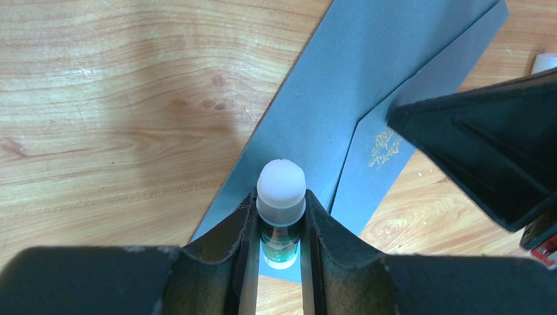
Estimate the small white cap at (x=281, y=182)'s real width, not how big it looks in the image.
About 1.6 cm across.

